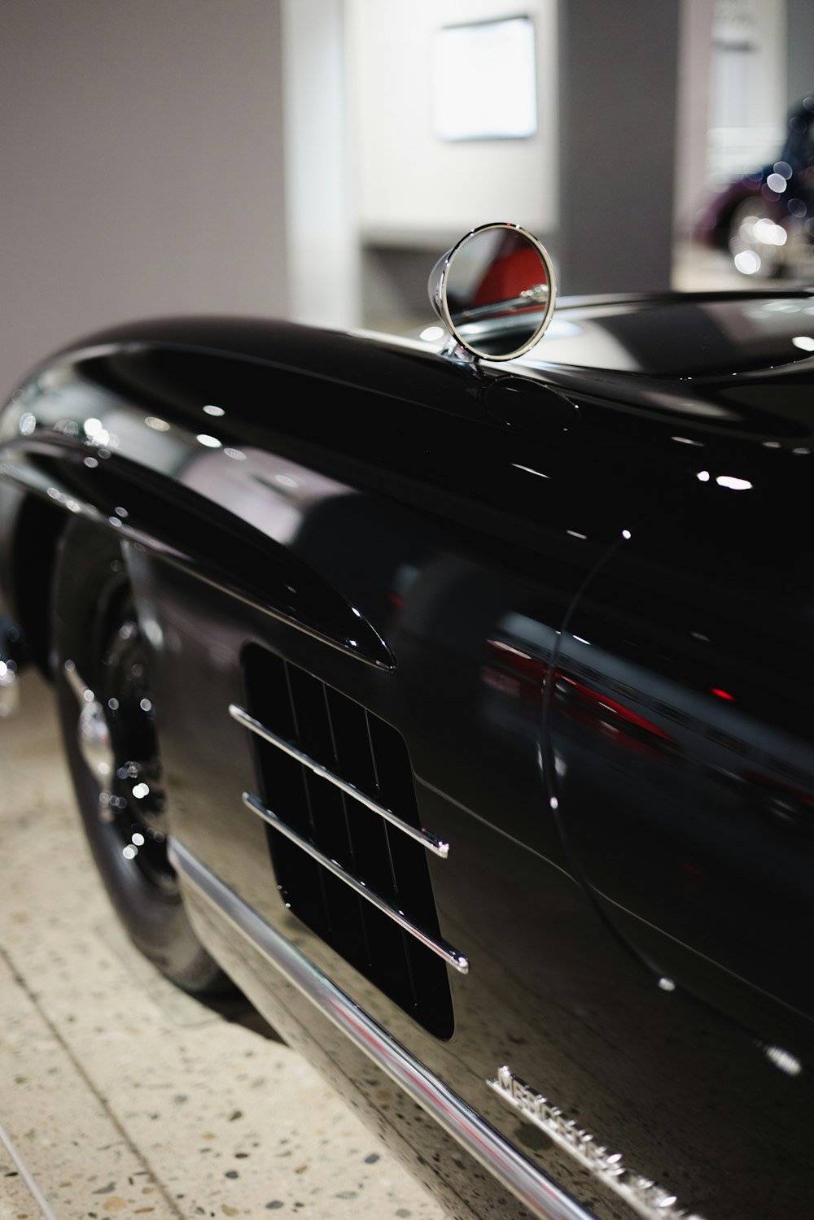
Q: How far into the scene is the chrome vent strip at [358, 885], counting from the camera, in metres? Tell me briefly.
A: Roughly 1.74 metres.
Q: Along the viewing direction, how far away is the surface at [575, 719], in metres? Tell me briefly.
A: The camera is 1.48 metres from the surface at [575, 719].
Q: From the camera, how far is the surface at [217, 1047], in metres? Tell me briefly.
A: That's 2.33 metres.
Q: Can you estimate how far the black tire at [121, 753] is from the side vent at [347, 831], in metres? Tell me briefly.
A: Estimated: 0.61 metres.
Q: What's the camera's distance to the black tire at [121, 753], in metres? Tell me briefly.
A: That's 2.33 metres.
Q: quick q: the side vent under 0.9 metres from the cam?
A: No
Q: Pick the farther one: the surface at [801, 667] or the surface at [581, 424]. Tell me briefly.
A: Looks like the surface at [581, 424].
